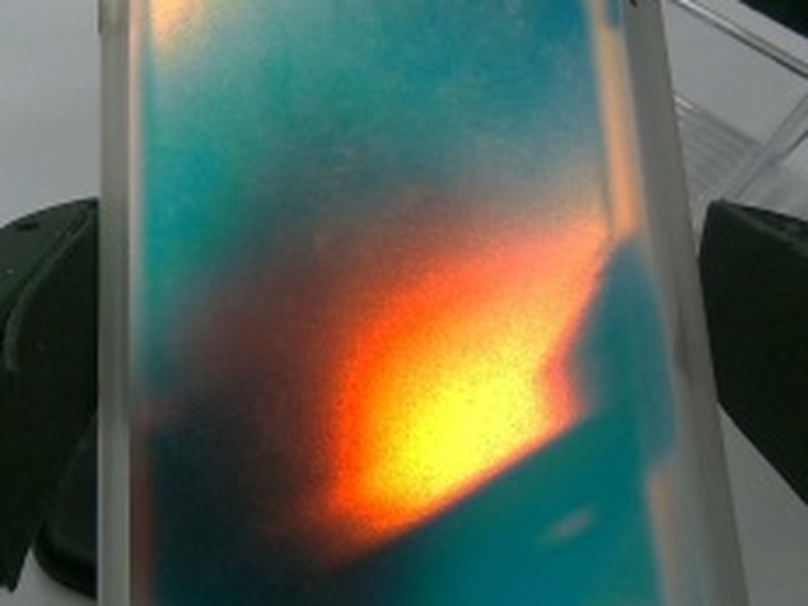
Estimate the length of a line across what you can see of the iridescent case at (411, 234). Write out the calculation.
Real size ≈ 6.9 cm
Endpoints: (103, 234), (690, 234)
Apparent size = 690 − 103 = 587 px
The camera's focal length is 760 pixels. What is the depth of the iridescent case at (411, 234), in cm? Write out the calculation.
Depth = focal length × real size ÷ apparent size = 760 × 6.9 ÷ 587 = 8.9 cm
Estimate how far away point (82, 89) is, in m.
0.26
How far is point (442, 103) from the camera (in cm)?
9.3
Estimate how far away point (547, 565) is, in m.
0.08
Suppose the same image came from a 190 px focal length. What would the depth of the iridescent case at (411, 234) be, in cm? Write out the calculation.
Depth = focal length × real size ÷ apparent size = 190 × 6.9 ÷ 587 = 2.2 cm
